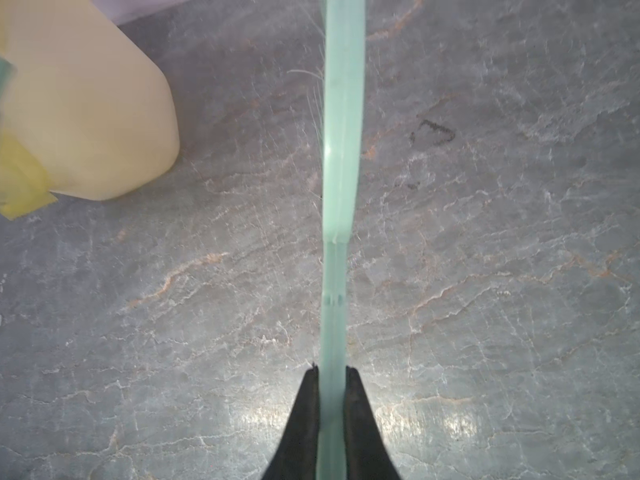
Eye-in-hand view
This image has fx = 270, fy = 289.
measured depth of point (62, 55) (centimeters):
25.9
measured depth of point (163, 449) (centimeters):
35.5
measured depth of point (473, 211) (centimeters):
28.5
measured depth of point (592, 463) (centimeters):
23.5
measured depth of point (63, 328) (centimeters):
42.9
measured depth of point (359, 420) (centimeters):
6.9
